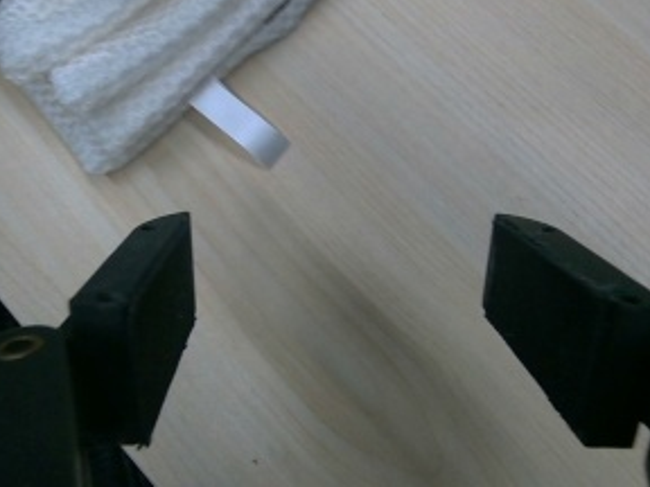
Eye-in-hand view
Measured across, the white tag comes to 1 centimeter.
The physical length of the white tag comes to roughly 3 centimeters.
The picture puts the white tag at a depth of 15 centimeters.
